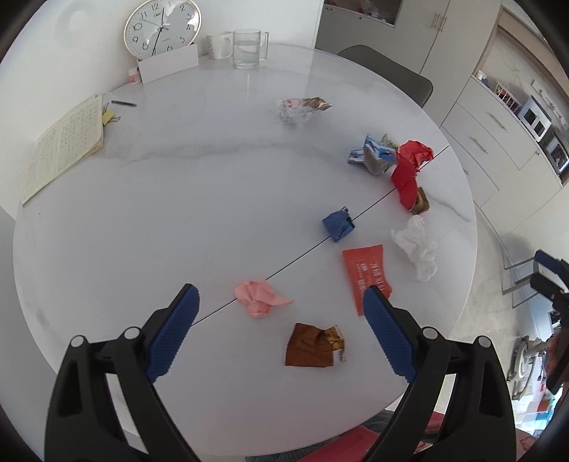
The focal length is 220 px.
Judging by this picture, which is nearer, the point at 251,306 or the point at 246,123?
the point at 251,306

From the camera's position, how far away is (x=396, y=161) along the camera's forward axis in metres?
0.317

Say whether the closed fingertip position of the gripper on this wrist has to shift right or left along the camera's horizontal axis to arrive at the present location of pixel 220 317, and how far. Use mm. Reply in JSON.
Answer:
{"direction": "left", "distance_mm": 66}

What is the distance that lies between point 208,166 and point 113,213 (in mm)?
170

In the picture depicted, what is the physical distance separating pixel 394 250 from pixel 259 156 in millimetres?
251

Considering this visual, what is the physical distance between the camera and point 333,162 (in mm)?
348

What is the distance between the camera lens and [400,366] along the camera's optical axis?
6.5 cm

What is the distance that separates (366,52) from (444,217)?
0.821 metres

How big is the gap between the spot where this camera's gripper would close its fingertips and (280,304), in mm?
98

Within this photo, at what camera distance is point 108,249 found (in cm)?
23.9

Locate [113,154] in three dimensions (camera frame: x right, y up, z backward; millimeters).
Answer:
(-330, 152, -319)

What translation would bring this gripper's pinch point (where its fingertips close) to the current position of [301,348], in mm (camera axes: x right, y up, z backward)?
(22, -88, -77)

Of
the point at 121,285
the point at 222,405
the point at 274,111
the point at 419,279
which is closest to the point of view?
the point at 222,405

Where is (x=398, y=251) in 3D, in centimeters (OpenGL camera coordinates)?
(16.9, -3.0, -28.3)

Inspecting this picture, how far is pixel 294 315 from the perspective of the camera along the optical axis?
0.232m

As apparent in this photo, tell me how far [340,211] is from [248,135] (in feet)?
0.692

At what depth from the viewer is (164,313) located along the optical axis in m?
0.082

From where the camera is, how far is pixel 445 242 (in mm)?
302

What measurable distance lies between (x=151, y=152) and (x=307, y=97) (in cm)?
36.5

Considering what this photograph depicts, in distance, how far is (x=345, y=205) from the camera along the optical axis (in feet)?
1.014

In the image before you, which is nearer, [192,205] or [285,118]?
[192,205]

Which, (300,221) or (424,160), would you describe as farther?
(424,160)

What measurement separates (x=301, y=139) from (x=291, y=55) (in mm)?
542

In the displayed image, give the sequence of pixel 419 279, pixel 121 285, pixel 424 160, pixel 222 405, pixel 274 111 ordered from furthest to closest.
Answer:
pixel 274 111
pixel 424 160
pixel 419 279
pixel 121 285
pixel 222 405

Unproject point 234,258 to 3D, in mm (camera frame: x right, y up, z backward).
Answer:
(-54, -33, -256)

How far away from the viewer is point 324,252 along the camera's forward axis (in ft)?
0.893

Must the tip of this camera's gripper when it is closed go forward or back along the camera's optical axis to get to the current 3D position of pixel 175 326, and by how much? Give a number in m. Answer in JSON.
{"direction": "back", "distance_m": 0.048}
